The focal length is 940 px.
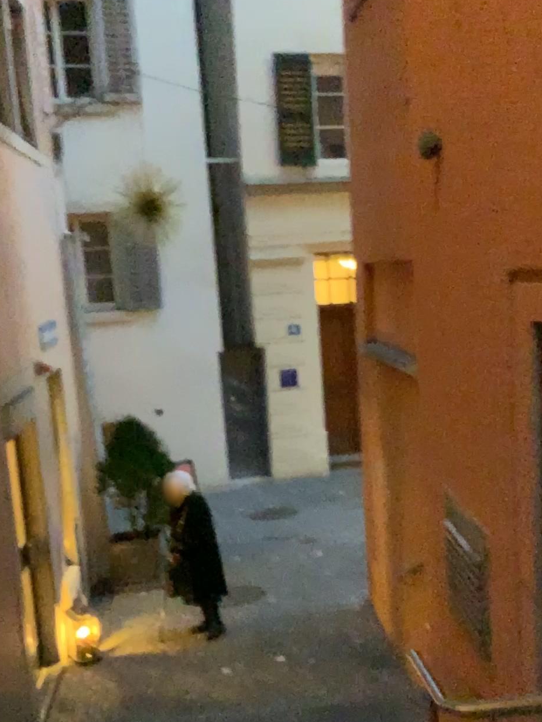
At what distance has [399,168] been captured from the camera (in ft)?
10.2

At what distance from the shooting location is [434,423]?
9.03ft

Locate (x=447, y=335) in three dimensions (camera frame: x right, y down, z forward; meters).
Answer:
(0.48, -0.07, 2.53)

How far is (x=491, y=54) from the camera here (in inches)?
81.7

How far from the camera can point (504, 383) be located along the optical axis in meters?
2.14

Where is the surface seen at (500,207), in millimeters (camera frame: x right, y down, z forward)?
(507, -337, 2080)

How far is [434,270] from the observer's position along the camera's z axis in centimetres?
259

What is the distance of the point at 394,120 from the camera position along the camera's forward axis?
10.3 ft

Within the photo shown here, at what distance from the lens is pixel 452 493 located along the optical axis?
2.60 m

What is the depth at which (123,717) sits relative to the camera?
15.5 ft

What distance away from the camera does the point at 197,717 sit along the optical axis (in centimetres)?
464
